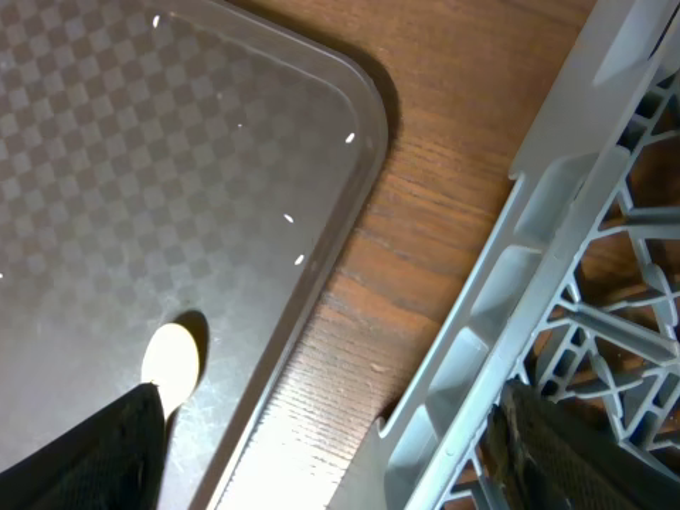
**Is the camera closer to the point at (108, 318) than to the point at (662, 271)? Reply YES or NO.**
NO

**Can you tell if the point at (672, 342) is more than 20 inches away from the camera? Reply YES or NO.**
NO

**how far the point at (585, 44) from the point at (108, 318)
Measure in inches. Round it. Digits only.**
12

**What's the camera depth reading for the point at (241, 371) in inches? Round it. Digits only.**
11

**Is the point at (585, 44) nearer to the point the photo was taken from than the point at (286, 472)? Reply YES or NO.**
YES

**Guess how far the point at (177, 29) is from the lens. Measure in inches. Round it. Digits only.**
10

